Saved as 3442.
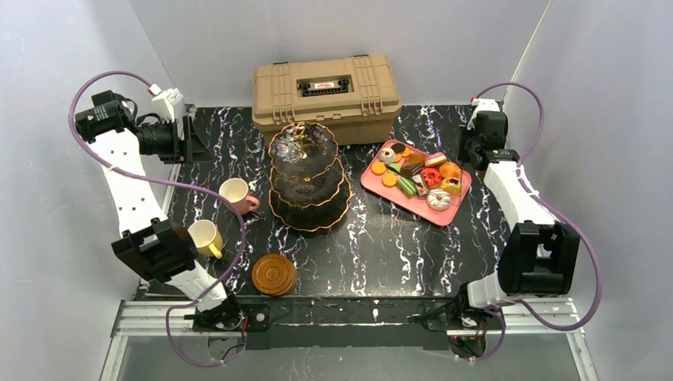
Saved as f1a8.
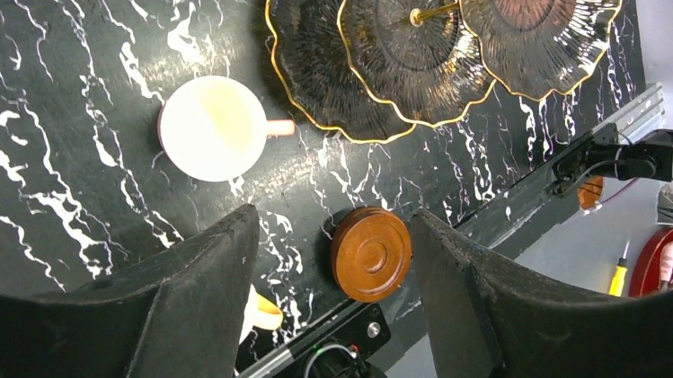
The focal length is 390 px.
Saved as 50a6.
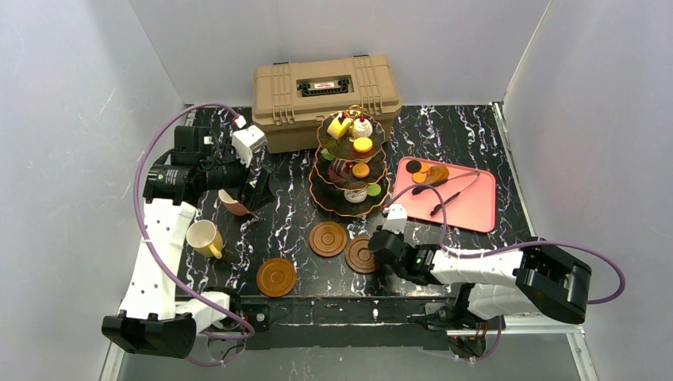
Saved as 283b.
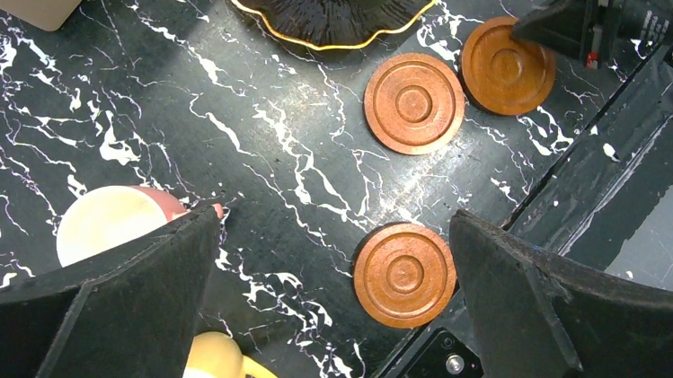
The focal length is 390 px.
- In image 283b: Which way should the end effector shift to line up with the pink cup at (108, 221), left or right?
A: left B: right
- A
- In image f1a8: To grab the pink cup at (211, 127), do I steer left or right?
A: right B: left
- B
